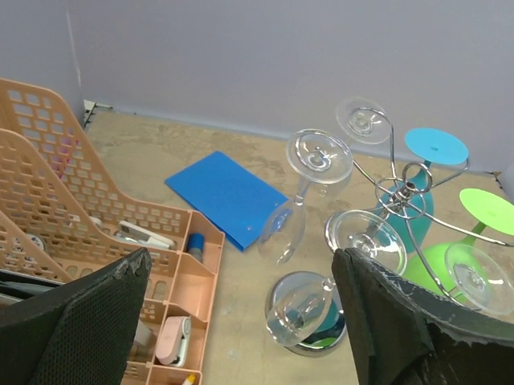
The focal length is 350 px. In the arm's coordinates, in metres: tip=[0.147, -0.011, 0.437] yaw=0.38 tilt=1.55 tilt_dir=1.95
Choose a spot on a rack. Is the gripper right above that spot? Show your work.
Rack: pixel (18, 182)
Where the gripper would land: below the image
Gap right in the image ≈ -0.247 m
Gap up in the image ≈ 0.209 m
Image right, in the arm's axes = (cos(yaw), sin(yaw)) = (cos(0.38), sin(0.38)) = (0.929, 0.371)
Image up, in the arm's axes = (-sin(yaw), cos(yaw)) = (-0.371, 0.929)
Move = gap right · image right + gap up · image up = -0.247 · (0.929, 0.371) + 0.209 · (-0.371, 0.929) = (-0.307, 0.103) m
Target = tip + move = (0.147, -0.011) + (-0.307, 0.103) = (-0.160, 0.092) m
Length of the move = √((-0.307)² + 0.103²) = 0.324 m
Lined up (within 0.02 m)? 0.324 ≥ 0.02, so no
